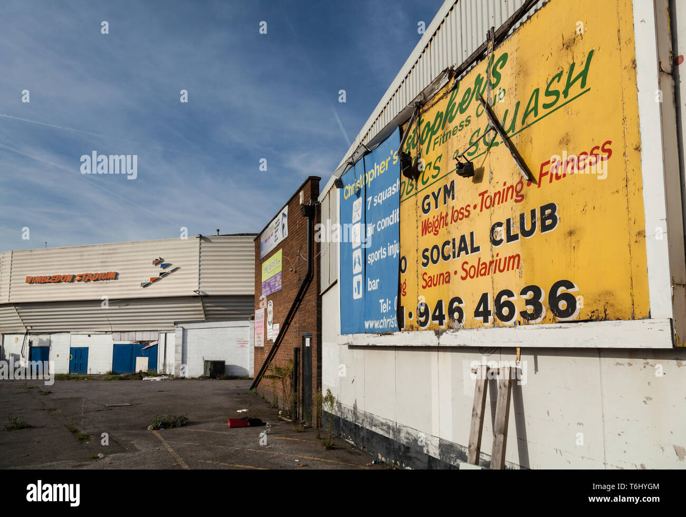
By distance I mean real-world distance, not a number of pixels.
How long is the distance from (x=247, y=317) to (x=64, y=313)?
15.9 meters

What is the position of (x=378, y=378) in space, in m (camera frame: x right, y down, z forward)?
(0.67, 2.29, 9.57)

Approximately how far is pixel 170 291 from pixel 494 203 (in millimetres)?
35195

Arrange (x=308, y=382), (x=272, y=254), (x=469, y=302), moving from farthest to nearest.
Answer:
1. (x=272, y=254)
2. (x=308, y=382)
3. (x=469, y=302)

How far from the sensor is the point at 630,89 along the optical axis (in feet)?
13.5

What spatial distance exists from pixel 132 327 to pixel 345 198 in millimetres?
33253

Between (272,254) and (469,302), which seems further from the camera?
(272,254)

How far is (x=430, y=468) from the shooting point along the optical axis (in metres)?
7.29

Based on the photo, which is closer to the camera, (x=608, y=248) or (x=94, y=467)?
(x=608, y=248)

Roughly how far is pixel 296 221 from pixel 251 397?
884cm

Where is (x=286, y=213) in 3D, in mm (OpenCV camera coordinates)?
(-1980, -1575, 17531)

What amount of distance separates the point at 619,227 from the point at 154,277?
37977 mm

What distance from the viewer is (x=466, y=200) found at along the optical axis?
6461 millimetres

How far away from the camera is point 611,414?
4.26 m

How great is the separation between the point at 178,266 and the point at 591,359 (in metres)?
36.4

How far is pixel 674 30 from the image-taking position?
3924 millimetres

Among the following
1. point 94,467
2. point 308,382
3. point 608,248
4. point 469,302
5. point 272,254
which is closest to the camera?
point 608,248

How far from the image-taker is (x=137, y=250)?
1534 inches

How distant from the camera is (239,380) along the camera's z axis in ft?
108

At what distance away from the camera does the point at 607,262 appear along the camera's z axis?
4.28 m

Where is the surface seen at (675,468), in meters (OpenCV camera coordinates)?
(2.44, 1.54, 3.69)

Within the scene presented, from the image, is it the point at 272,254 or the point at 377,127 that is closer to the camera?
the point at 377,127

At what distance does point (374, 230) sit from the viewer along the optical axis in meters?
9.62
